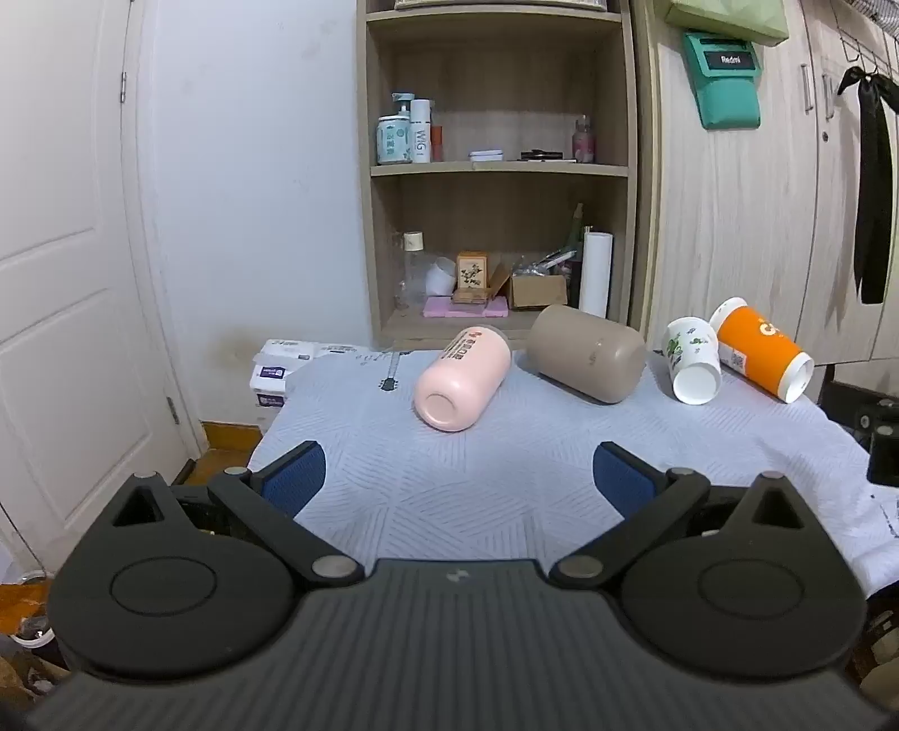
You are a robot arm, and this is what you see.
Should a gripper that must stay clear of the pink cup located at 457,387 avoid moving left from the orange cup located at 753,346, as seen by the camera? yes
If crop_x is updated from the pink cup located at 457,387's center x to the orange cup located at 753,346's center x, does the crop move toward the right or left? right
